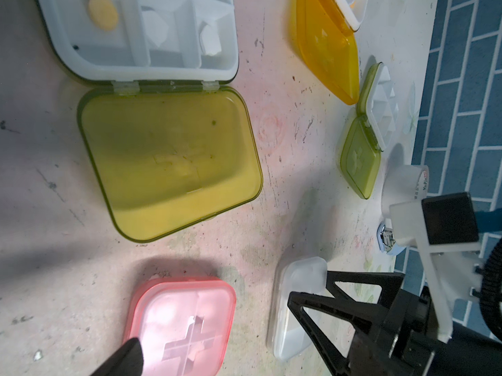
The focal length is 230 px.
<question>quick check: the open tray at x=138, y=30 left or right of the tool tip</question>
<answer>left</answer>
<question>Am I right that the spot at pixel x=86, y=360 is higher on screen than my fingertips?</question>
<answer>no</answer>
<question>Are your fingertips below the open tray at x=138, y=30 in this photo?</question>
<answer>yes</answer>
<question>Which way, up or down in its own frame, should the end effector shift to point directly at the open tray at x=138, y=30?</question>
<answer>up</answer>
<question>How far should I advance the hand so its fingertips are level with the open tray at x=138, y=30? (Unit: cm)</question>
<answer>6.4 centimeters</answer>
